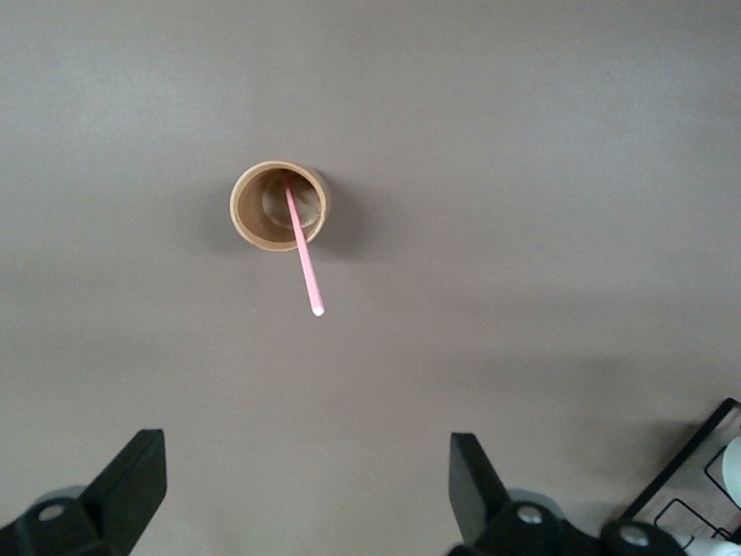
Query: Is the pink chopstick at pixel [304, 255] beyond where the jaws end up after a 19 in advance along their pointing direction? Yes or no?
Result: No.
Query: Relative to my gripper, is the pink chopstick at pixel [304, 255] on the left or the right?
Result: Left.
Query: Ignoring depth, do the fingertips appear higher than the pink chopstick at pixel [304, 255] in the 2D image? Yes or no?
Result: No.
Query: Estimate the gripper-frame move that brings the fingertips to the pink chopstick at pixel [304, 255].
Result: 0.8 in to the left / 1.7 in up / 9.3 in forward.
